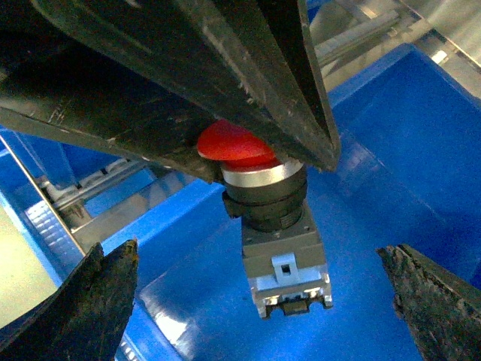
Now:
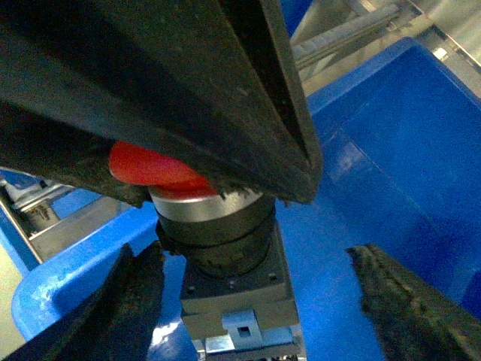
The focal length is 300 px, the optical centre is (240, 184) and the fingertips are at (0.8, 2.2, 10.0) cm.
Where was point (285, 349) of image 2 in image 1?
[315, 285]
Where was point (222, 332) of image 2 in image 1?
[270, 272]
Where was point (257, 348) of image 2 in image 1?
[294, 285]
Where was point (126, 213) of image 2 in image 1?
[167, 201]
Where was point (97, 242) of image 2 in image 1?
[145, 223]
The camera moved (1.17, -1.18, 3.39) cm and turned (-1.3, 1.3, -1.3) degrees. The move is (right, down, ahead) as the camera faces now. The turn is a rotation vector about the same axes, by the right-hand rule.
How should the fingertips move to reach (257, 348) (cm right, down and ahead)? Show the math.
Match in image 1: (294, 285)
Lens distortion: small
Without the rotation = (294, 285) rotated by (1.3, -1.3, 1.3) degrees = (284, 278)
Shift in y = 278 − 348 = -70 px
Pixels from centre = 278 − 184 = 94 px
Depth = (focal length × move down − pixels from centre × move ahead) ÷ shift = (300 × (-1.18) − 94 × 3.39) ÷ (-70) = (-354 − 318.66) ÷ (-70) = -672.66 ÷ (-70) = 9.6 cm
Right of the camera = (x − centre x) × depth ÷ focal length = (257 − 240) × 9.6 ÷ 300 = 0.5 cm
Down from the camera = (y − centre y) × depth ÷ focal length = (348 − 184) × 9.6 ÷ 300 = 5.2 cm
Offset = (right, down, depth) − fingertips = (0.5, 5.2, 9.6) − (0.8, 2.2, 10.0) = (-0.3, 3.0, -0.4) cm
Would closing now pinch that exact spot? no
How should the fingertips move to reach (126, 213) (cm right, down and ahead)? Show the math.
Match in image 1: (167, 201)
Lens distortion: small
Without the rotation = (167, 201) rotated by (1.3, -1.3, 1.3) degrees = (160, 193)
Shift in x = 160 − 126 = 34 px
Pixels from centre = 160 − 240 = -80 px
Depth = (focal length × move right − pixels from centre × move ahead) ÷ shift = (300 × 1.17 − (-80) × 3.39) ÷ 34 = (351 − (-271.2)) ÷ 34 = 622.2 ÷ 34 = 18.3 cm
Right of the camera = (x − centre x) × depth ÷ focal length = (126 − 240) × 18.3 ÷ 300 = -7.0 cm
Down from the camera = (y − centre y) × depth ÷ focal length = (213 − 184) × 18.3 ÷ 300 = 1.8 cm
Offset = (right, down, depth) − fingertips = (-7.0, 1.8, 18.3) − (0.8, 2.2, 10.0) = (-7.8, -0.4, 8.3) cm
Would closing now pinch that exact spot? no
